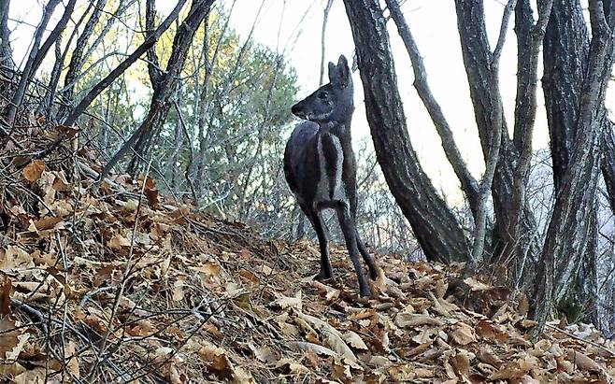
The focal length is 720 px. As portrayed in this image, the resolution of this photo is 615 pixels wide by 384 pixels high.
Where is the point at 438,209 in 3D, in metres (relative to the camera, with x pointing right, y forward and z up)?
(1.16, 6.32, -0.16)

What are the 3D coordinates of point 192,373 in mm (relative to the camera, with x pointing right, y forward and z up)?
(-439, 2721, -690)

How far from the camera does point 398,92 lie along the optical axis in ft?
20.8

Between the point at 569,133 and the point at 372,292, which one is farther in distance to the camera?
the point at 569,133

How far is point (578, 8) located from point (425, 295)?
2.82 meters

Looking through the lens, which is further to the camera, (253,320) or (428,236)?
(428,236)

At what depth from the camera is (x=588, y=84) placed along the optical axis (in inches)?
165

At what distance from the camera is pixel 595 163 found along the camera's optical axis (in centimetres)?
436

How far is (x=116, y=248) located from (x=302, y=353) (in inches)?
41.1

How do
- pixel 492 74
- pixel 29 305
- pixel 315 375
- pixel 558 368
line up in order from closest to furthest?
pixel 29 305
pixel 315 375
pixel 558 368
pixel 492 74

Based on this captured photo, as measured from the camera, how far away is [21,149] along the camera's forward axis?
141 inches

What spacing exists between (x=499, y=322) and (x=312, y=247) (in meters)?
1.86

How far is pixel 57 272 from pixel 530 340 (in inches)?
107

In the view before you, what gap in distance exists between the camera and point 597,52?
162 inches

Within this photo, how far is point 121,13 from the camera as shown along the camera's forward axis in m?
5.48

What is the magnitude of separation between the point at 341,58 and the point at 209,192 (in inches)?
167

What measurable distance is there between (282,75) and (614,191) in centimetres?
746

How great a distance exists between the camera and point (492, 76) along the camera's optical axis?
181 inches

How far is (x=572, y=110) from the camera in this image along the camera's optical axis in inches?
222

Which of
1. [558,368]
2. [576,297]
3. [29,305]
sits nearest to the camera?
[29,305]

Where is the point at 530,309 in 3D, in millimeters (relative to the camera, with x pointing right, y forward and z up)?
(1387, 4449, -733)

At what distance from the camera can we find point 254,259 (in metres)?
4.71

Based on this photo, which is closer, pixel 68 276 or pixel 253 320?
pixel 68 276
